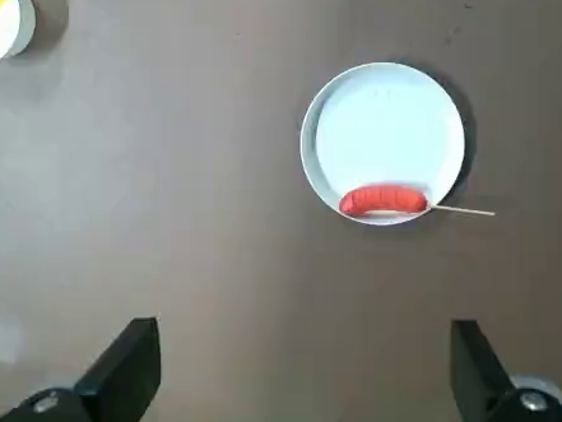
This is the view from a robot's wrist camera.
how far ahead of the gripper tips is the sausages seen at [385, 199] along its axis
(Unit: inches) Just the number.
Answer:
15.5
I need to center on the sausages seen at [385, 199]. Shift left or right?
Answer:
right
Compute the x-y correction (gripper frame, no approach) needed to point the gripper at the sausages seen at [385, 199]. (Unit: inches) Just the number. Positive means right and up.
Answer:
[2.5, -1.8]
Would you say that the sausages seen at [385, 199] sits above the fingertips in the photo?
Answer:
yes
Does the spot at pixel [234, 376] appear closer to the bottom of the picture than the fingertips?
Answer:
yes
